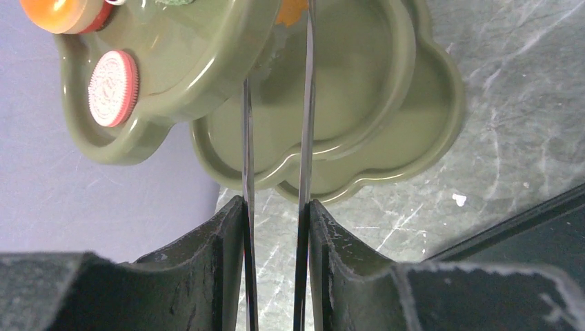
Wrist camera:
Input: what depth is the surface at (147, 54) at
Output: 16.2 cm.
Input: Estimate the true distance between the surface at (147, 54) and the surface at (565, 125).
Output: 32.0 cm.
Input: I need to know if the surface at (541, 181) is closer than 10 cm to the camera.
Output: No.
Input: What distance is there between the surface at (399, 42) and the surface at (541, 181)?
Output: 18.4 cm.
